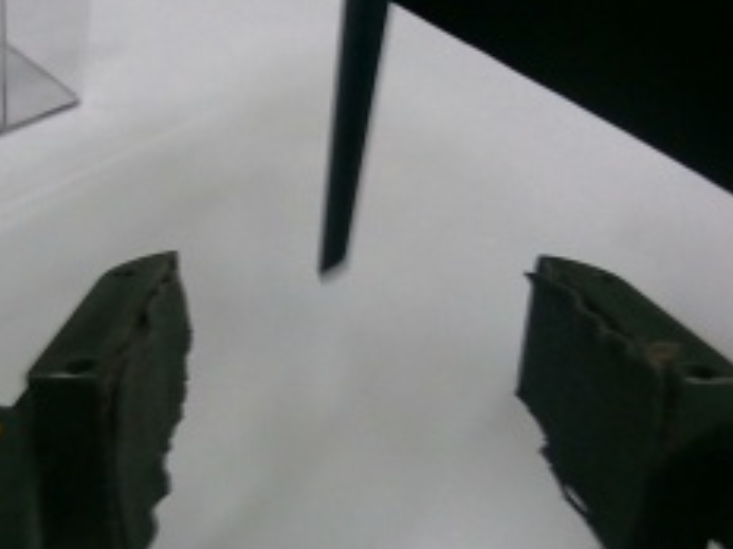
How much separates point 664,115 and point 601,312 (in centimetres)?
48.6

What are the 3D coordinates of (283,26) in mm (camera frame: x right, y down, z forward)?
(-49, -146, 405)

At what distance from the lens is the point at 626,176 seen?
0.417 meters

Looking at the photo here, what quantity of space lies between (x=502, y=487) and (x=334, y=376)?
0.216 ft

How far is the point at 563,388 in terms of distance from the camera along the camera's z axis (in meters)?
0.095

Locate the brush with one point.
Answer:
(350, 109)

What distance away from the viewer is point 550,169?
1.284 feet

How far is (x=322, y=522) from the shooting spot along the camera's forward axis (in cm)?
19.7

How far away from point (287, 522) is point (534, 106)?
12.85 inches

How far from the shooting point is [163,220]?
0.852 ft

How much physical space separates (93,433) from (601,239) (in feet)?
1.068

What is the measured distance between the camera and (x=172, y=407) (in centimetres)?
9.2

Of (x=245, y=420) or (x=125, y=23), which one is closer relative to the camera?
(x=245, y=420)

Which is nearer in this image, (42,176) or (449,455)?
(449,455)

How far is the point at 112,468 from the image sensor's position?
0.071 meters

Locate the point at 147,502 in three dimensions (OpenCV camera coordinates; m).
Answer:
(-0.027, 0.028, 0.081)

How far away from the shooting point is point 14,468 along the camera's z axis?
2.35 inches
